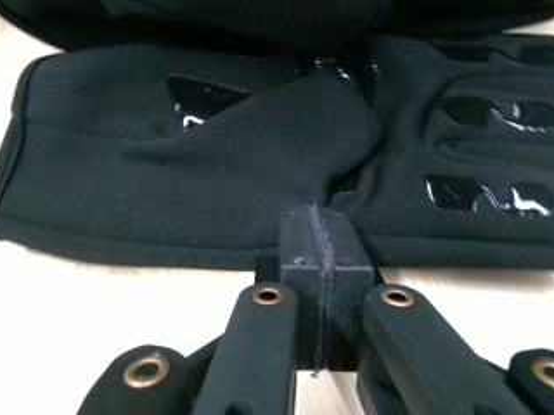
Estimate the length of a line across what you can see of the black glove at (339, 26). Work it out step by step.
Real size ≈ 24.2 cm
Edge pixels: (19, 26), (515, 26)
Apparent size = 515 − 19 = 496 px
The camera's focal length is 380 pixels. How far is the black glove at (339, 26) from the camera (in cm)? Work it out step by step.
Depth = focal length × real size / apparent size = 380 × 24.2 / 496 = 18.5 cm
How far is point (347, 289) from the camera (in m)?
0.075
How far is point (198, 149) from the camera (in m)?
0.137
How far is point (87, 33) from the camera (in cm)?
18.1
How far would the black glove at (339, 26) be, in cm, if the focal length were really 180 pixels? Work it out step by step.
Depth = focal length × real size / apparent size = 180 × 24.2 / 496 = 8.8 cm
